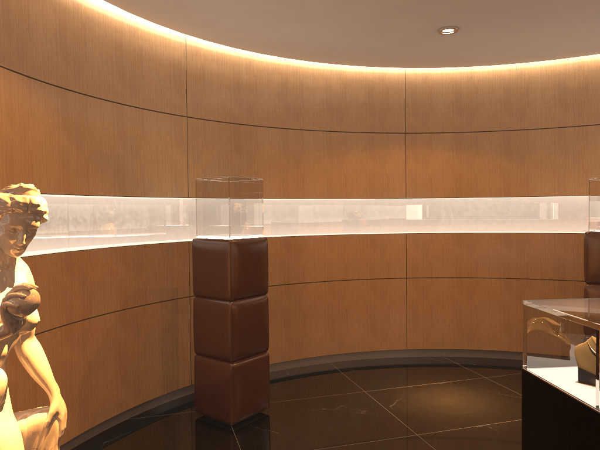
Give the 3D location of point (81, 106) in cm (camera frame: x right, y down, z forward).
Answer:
(-160, -87, 382)

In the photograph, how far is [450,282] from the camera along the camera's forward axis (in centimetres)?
599

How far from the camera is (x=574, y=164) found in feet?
18.4

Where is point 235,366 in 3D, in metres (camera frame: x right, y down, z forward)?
(-0.51, 1.12, 4.12)

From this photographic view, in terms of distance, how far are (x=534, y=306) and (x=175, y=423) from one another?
2952 millimetres

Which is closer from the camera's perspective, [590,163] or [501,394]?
[501,394]

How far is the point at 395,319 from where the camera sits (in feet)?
19.7

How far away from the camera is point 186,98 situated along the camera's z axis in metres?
4.78

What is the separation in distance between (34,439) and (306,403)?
287 centimetres

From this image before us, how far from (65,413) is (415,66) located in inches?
195

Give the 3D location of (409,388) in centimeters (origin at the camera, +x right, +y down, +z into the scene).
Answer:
(106, 158, 502)

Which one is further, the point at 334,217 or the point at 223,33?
the point at 334,217

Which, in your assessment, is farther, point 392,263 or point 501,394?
point 392,263

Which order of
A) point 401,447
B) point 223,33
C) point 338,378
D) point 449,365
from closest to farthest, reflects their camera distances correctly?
point 401,447, point 223,33, point 338,378, point 449,365

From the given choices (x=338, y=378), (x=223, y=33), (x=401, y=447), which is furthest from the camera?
(x=338, y=378)

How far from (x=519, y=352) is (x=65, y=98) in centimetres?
527

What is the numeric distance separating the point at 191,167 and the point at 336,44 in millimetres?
1813

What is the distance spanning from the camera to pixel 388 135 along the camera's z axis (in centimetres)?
592

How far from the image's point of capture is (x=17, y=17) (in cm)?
324

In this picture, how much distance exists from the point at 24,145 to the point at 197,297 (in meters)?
1.77

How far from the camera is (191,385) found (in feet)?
16.2

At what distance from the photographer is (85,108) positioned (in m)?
3.85

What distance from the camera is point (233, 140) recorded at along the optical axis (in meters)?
5.18
